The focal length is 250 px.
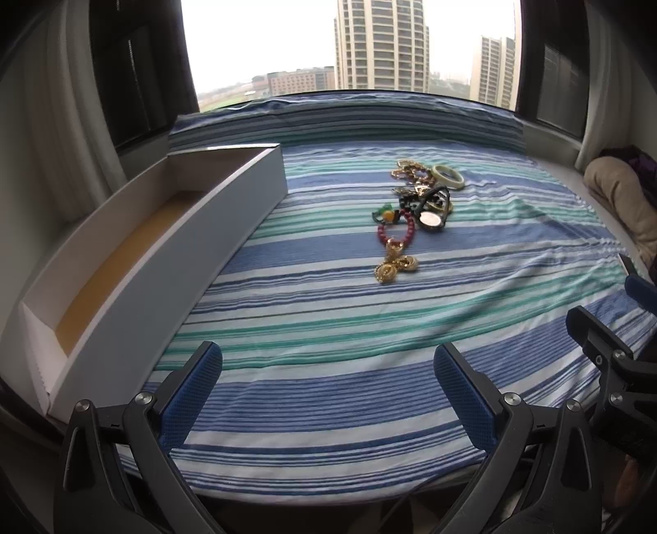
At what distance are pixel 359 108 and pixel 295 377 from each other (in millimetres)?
685

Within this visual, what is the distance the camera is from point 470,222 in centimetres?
37.1

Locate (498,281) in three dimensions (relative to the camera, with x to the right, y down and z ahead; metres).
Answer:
(0.232, 0.013, 0.283)

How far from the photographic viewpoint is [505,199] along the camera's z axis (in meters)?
0.416

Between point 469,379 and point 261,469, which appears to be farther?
point 261,469

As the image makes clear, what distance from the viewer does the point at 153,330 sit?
227 millimetres

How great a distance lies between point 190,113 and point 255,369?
798 millimetres

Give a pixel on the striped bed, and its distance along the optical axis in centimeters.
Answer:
(329, 337), 25.5 centimeters

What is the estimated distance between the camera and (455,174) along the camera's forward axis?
47.7 centimetres

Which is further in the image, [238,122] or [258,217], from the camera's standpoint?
[238,122]

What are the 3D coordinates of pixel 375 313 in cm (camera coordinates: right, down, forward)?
(5.4, 4.5, 27.0)

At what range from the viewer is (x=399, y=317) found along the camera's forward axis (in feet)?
0.868

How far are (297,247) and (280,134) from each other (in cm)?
45.4

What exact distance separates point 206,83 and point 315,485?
1029 millimetres

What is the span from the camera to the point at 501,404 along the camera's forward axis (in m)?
0.060

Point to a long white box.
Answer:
[136, 263]

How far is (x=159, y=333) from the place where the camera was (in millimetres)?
236

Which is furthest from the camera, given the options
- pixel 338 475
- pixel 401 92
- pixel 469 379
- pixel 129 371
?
pixel 401 92

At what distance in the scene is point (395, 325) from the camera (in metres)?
0.257
